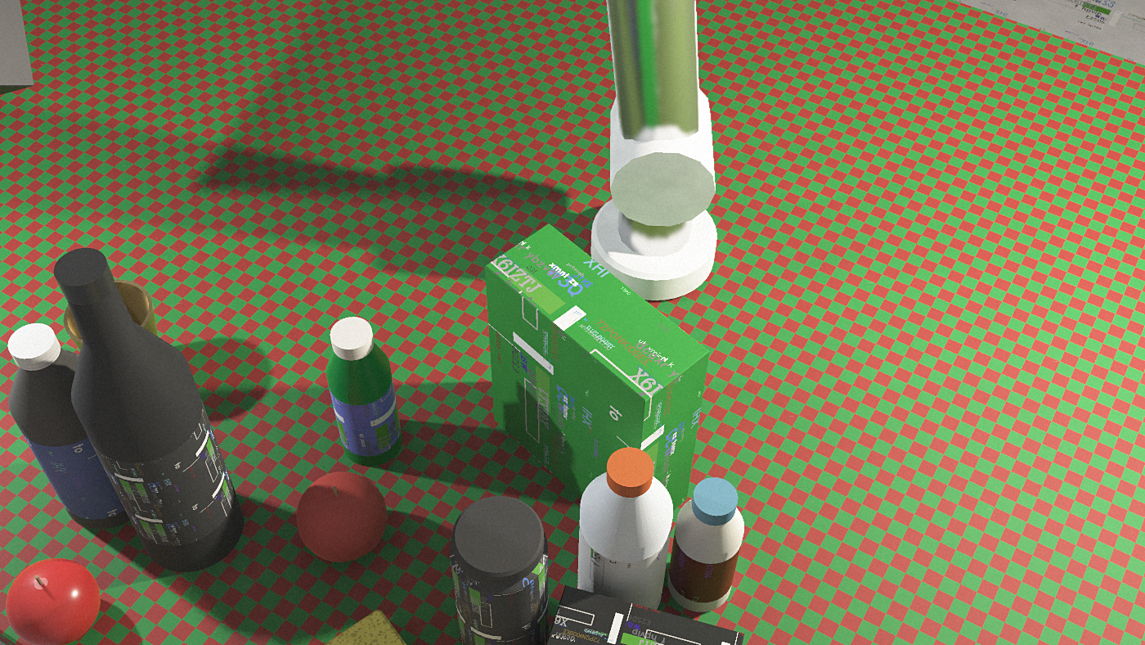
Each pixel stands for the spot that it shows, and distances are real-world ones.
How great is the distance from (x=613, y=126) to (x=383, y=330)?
0.864 ft

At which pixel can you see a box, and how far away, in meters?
(589, 366), 0.855 meters

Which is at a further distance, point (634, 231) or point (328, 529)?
point (634, 231)

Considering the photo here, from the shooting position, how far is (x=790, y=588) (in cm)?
94.9

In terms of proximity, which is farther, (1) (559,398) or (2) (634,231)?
(2) (634,231)

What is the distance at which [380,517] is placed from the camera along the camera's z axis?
935 mm

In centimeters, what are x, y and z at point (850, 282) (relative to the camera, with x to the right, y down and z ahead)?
(24.9, -3.6, 114.0)

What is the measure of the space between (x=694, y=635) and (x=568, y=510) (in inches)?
7.10

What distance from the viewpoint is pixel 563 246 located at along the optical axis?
90.5cm

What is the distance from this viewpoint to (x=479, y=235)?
117.1 cm

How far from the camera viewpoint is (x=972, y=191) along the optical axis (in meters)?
1.21

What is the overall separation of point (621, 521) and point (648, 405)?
7.8 centimetres

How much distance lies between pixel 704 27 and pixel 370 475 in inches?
25.24

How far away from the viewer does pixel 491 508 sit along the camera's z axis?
82.6 cm

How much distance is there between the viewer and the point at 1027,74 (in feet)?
4.34

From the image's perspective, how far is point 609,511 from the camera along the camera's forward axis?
82.9cm

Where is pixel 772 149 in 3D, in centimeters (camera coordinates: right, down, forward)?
(19.6, -17.0, 124.8)

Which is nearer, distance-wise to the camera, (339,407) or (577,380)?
(577,380)
